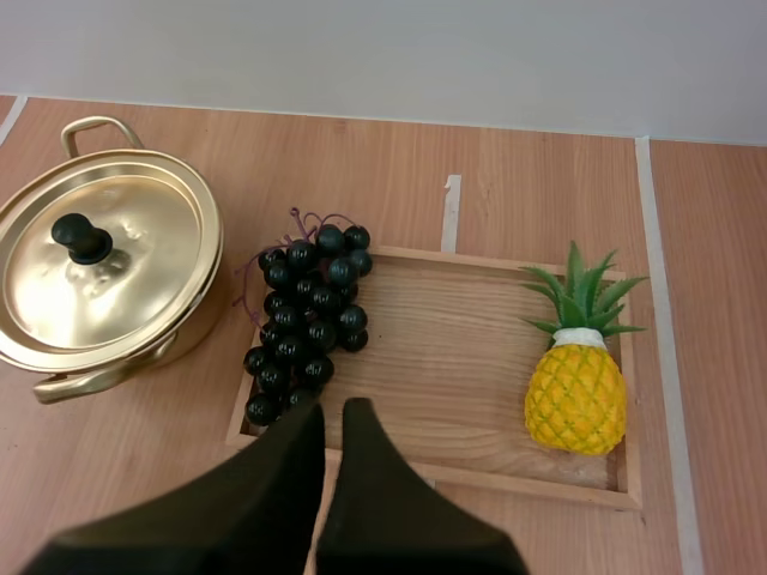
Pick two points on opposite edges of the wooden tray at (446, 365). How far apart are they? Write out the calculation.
Actual size ≈ 15.8 cm
Edges: (476, 485), (509, 261)
Size in pixels = √((509 − 476)² + (485 − 261)²) = 226 px
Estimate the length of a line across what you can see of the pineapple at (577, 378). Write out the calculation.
Actual size ≈ 11.0 cm
Edges: (572, 451), (585, 270)
Size in pixels = √((585 − 572)² + (451 − 270)²) = 181 px
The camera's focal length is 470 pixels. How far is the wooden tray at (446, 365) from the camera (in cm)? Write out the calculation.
Depth = focal length × actual size ÷ size in pixels = 470 × 15.8 ÷ 226 = 32.9 cm
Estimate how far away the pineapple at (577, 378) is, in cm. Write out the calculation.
Depth = focal length × actual size ÷ size in pixels = 470 × 11.0 ÷ 181 = 28.6 cm
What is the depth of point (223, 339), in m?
0.360
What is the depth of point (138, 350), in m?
0.278
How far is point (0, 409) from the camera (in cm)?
34.6
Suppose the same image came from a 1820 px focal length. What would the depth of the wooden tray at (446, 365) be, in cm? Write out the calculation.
Depth = focal length × actual size ÷ size in pixels = 1820 × 15.8 ÷ 226 = 127.2 cm
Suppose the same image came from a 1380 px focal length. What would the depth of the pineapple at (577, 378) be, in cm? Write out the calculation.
Depth = focal length × actual size ÷ size in pixels = 1380 × 11.0 ÷ 181 = 83.9 cm
